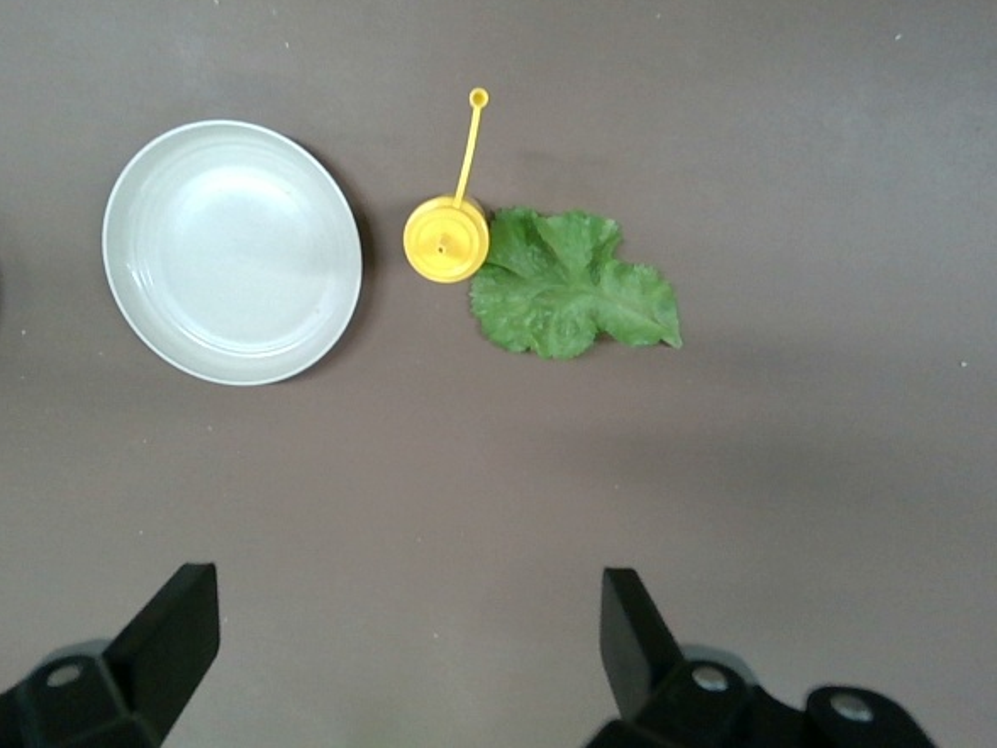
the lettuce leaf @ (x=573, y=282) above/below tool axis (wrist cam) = up 7 cm
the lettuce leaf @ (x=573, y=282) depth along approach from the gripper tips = 34 cm
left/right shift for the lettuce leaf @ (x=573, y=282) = right 10 cm
